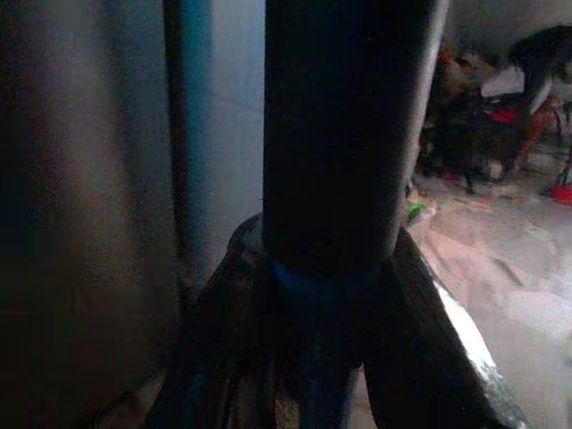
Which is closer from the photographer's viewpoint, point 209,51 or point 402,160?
point 402,160

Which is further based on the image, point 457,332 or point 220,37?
point 220,37

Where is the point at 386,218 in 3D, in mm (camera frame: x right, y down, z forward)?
(17, 1, 62)

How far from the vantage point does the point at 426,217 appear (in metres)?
1.041

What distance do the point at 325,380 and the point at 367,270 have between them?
0.099ft

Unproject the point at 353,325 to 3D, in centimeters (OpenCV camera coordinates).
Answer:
(1.3, 2.3, 7.1)

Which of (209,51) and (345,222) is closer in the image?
(345,222)

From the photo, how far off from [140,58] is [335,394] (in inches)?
23.65

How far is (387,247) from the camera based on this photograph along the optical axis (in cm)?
6.5

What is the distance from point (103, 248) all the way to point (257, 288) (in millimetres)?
640

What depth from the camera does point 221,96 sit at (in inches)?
26.20

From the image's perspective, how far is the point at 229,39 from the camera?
23.93 inches

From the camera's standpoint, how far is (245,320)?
0.198ft

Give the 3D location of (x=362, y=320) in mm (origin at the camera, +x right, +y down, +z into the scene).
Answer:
(15, 22, 71)

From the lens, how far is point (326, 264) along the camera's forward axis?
63 mm

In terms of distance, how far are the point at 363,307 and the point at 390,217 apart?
1.9cm

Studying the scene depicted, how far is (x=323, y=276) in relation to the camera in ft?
0.210

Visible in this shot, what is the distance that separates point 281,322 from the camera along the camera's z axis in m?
0.072

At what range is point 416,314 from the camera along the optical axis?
6.2 centimetres

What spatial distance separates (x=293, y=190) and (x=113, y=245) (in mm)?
655
